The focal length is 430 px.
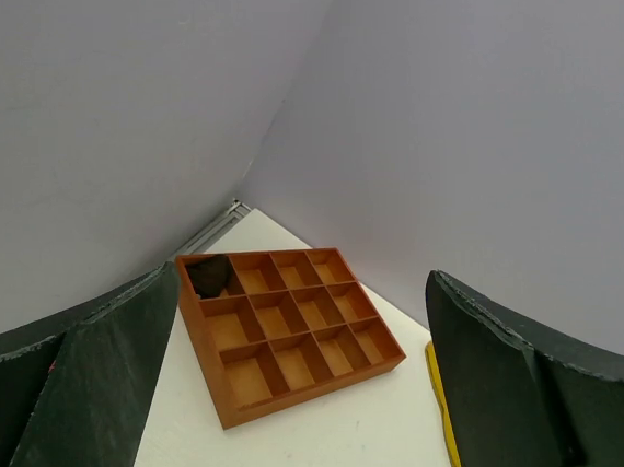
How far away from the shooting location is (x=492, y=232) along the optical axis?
30.72 inches

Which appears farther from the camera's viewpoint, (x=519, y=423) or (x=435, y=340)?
(x=435, y=340)

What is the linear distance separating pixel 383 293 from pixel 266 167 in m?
0.366

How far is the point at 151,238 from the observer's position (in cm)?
63.0

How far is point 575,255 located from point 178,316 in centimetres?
68.0

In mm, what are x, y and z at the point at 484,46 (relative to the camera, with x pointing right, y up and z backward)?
(267, 290, -649)

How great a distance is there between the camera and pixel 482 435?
9.9 cm

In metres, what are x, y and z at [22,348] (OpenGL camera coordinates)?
(-0.053, -0.021, -0.079)

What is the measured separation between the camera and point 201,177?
663mm

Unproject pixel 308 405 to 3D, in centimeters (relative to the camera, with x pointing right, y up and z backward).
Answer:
(-0.6, -26.0, -65.2)

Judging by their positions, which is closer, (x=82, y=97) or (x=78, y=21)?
(x=78, y=21)

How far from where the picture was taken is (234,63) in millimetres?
517

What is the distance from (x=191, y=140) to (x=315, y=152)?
0.335m

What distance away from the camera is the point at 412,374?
80.6 cm

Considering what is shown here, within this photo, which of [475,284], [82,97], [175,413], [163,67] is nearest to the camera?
[82,97]

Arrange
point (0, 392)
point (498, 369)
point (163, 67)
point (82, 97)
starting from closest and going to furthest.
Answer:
point (0, 392)
point (498, 369)
point (82, 97)
point (163, 67)

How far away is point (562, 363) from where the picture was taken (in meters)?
0.071

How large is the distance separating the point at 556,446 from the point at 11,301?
46.4cm

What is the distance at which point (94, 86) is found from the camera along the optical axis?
0.328 m

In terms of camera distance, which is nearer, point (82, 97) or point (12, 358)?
point (12, 358)

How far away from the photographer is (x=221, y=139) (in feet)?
2.090

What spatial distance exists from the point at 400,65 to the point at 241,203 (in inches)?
17.40

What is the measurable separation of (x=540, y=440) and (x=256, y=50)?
56.1 cm
